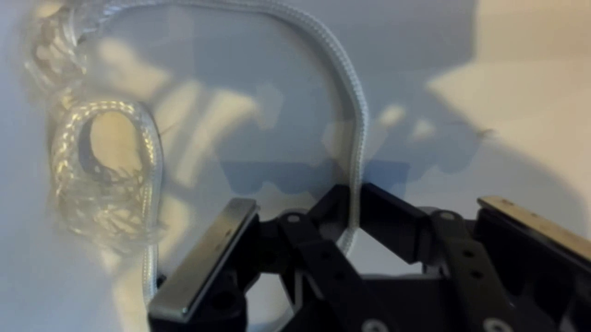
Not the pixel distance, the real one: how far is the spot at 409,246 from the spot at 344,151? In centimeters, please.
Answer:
5.0 cm
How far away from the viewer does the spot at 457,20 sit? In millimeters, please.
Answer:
141 mm
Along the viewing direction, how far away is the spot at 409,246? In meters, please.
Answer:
0.134 m
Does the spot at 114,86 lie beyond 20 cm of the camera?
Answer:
No
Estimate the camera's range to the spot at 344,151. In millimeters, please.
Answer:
155 mm
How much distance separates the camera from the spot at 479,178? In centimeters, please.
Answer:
16.5 cm
